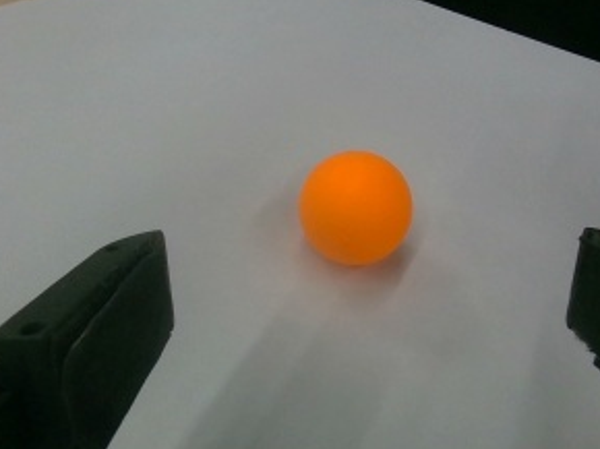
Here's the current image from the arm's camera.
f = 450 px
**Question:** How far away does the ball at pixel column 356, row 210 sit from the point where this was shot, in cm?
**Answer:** 14.4 cm

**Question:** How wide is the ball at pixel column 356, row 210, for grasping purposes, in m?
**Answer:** 0.038 m

